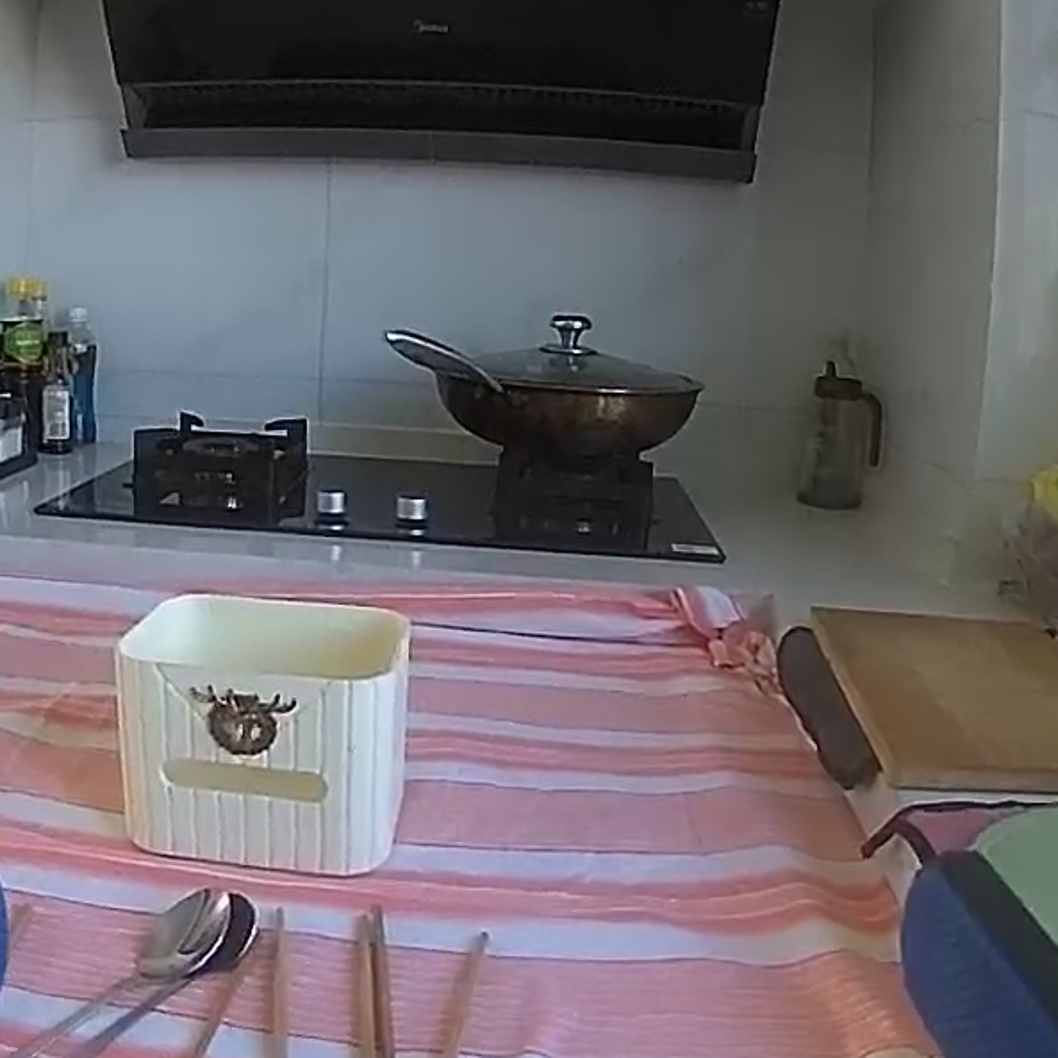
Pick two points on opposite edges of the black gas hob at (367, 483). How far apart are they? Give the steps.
True size ≈ 69.9 cm
Endpoints: (124, 464), (696, 509)
Size in pixels = √((696 − 124)² + (509 − 464)²) = 574 px
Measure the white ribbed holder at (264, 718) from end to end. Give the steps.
True size ≈ 16.4 cm
Endpoints: (121, 725), (404, 743)
Size in pixels = √((404 − 121)² + (743 − 725)²) = 284 px
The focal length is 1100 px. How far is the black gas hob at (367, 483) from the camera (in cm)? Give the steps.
Distance from the camera = focal length × true size / size in pixels = 1100 × 69.9 / 574 = 134.0 cm
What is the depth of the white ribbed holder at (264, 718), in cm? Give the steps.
Distance from the camera = focal length × true size / size in pixels = 1100 × 16.4 / 284 = 63.5 cm
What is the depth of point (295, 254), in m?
1.570
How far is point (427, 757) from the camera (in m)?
0.775
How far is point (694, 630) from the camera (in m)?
1.004
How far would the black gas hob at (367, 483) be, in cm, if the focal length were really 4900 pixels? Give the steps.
Distance from the camera = focal length × true size / size in pixels = 4900 × 69.9 / 574 = 596.7 cm
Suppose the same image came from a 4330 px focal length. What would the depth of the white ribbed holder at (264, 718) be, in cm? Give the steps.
Distance from the camera = focal length × true size / size in pixels = 4330 × 16.4 / 284 = 250.0 cm
